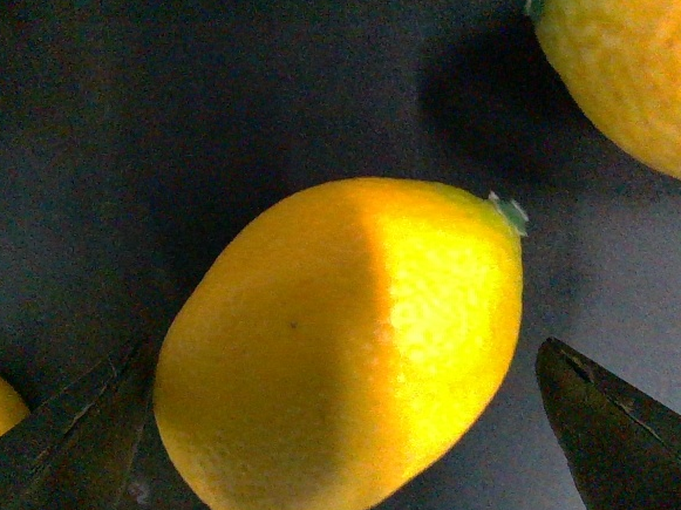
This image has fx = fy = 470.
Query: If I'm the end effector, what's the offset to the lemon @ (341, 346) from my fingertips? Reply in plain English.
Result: In the tool frame, the lemon @ (341, 346) is offset from the fingertips by 2 mm to the left, 21 mm up and 21 mm back.
